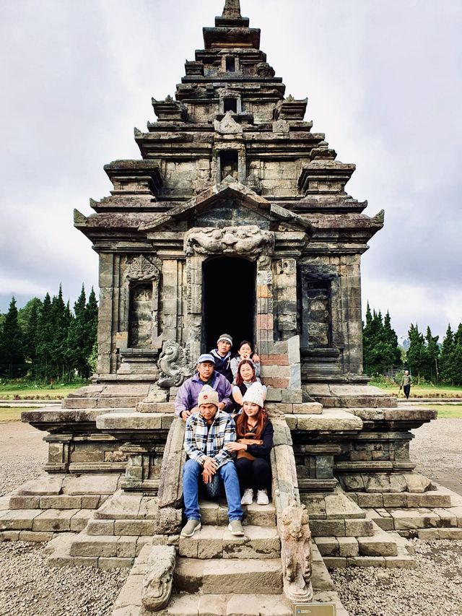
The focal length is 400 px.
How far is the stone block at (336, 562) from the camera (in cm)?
567.6
